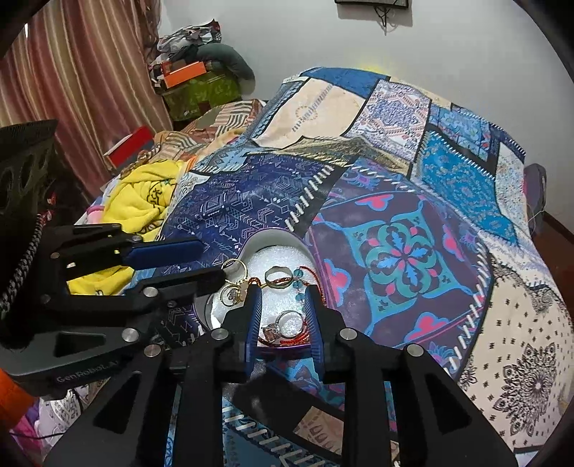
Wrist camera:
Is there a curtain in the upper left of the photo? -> Yes, a reddish-brown curtain hangs in the upper left.
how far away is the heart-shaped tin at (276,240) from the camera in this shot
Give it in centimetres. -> 18.7cm
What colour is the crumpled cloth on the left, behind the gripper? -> The crumpled cloth is yellow.
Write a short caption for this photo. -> Gripper over a container of jewellery on patchwork fabric
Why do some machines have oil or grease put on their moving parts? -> Oil or grease reduces friction, so the parts move smoothly and wear down more slowly.
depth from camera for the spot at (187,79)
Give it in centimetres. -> 109.7cm
